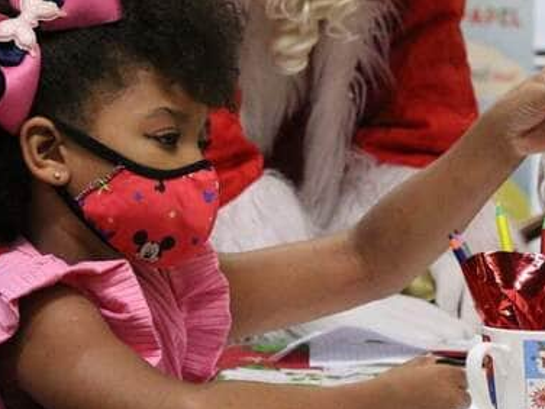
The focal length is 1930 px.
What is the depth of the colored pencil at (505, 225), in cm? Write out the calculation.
Edges: (500, 204), (509, 251)
Real size across the line of sight ≈ 3.7 cm
Apparent size = sqrt((509 - 500)^2 + (251 - 204)^2) = 48 px
Distance = focal length * real size / apparent size = 1930 * 3.7 / 48 = 148.8 cm
